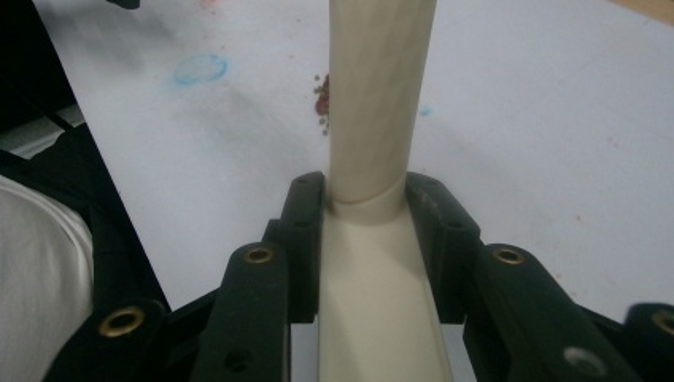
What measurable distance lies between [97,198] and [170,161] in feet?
0.347

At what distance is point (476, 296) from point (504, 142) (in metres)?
0.215

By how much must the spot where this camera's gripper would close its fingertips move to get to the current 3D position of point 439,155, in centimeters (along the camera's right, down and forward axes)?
(6.7, -3.3, 14.1)

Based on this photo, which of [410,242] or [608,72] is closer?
[410,242]

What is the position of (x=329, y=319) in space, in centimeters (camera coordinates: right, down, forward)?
(-0.1, 2.8, 7.6)

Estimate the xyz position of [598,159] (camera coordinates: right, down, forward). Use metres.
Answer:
(0.189, -0.022, 0.247)

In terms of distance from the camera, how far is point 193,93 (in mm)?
303

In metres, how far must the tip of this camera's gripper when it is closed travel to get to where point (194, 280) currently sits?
0.141

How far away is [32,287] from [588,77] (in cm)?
44.6

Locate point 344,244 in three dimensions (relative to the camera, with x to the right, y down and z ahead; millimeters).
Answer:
(2, 14, 90)

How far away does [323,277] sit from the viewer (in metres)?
0.083

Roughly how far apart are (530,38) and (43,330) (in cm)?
44.6

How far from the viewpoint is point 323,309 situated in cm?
7.8

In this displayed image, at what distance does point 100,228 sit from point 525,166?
0.332 m

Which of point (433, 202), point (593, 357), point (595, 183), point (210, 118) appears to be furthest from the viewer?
point (210, 118)

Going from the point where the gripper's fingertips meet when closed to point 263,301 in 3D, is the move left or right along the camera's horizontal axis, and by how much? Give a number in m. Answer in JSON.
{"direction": "left", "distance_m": 0.021}

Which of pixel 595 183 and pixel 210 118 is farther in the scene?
pixel 210 118

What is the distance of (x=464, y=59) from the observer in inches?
12.44

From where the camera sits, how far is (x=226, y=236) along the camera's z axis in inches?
8.77

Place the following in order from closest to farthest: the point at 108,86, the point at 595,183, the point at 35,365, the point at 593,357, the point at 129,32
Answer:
1. the point at 593,357
2. the point at 35,365
3. the point at 595,183
4. the point at 108,86
5. the point at 129,32

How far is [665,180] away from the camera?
235 mm

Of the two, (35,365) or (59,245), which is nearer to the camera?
(35,365)

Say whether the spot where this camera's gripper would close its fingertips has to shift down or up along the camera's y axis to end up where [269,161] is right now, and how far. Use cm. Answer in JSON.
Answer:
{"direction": "up", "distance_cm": 2.8}

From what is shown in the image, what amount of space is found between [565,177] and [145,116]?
0.328m

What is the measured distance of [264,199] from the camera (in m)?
0.237

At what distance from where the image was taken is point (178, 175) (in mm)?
252

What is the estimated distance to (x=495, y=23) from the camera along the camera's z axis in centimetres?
34.8
